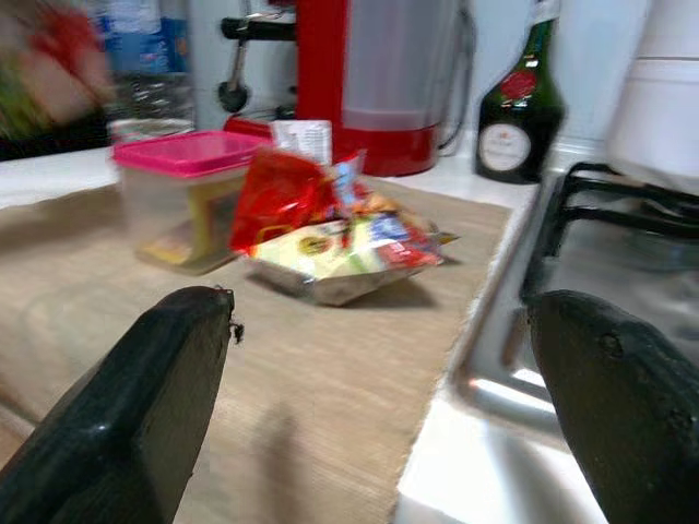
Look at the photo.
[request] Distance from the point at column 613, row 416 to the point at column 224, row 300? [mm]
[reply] 75 millimetres
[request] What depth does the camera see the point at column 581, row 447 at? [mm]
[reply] 82 millimetres
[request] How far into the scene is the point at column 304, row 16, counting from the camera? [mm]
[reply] 445 millimetres
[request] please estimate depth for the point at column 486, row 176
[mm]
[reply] 514 millimetres
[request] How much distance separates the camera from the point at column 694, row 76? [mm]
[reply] 308 millimetres
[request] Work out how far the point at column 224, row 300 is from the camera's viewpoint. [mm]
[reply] 95 millimetres
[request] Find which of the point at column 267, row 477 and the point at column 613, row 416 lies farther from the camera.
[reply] the point at column 267, row 477
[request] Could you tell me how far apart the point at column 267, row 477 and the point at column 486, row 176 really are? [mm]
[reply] 445 millimetres
